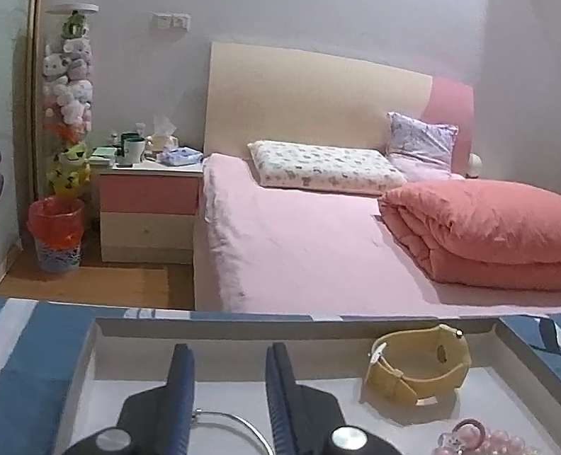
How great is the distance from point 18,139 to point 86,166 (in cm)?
37.4

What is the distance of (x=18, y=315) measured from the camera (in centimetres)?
29.3

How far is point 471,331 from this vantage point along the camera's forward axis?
1.096 ft

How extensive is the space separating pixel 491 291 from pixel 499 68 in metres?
1.750

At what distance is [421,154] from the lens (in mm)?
2135

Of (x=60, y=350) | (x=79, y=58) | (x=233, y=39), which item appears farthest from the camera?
(x=233, y=39)

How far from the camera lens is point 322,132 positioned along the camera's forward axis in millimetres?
2142

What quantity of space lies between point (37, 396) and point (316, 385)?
0.184m

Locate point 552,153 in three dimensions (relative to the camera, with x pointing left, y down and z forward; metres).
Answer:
(-1.898, -0.532, 2.569)

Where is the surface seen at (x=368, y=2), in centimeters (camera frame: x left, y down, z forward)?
(-48.5, -117.2, 202.9)

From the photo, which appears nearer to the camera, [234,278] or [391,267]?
[234,278]

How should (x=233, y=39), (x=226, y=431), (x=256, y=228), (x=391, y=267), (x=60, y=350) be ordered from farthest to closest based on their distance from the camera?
(x=233, y=39), (x=256, y=228), (x=391, y=267), (x=60, y=350), (x=226, y=431)

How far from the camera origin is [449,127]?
221.1cm

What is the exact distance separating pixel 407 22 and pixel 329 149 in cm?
86.5

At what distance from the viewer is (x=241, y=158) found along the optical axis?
6.800ft

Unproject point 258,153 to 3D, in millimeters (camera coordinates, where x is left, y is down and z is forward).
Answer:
(94, -320, 1877)

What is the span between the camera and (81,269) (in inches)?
70.05

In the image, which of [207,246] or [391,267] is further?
[207,246]

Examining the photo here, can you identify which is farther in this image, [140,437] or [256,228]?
[256,228]

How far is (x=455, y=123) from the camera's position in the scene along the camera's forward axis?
2255 millimetres

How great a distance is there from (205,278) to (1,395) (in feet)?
3.651

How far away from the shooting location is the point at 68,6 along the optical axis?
1637mm

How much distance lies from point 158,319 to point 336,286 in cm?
85.0
